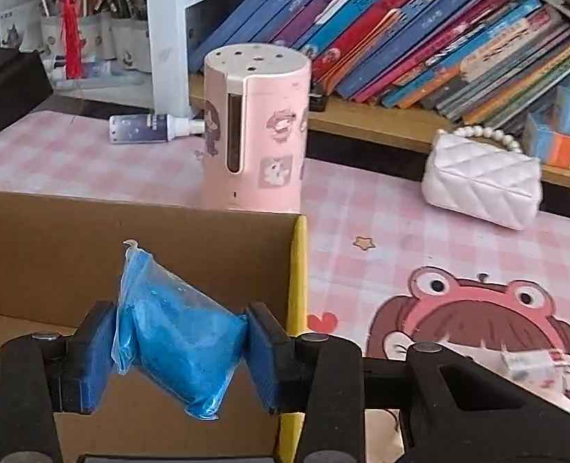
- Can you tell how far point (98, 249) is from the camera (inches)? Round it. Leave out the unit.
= 12
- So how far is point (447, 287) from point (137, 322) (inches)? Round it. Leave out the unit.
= 14
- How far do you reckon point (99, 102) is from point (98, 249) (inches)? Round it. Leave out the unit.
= 18
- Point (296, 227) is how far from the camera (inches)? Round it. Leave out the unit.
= 11
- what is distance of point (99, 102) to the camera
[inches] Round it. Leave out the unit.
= 27
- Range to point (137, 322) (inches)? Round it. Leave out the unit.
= 5
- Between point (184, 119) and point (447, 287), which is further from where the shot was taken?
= point (184, 119)
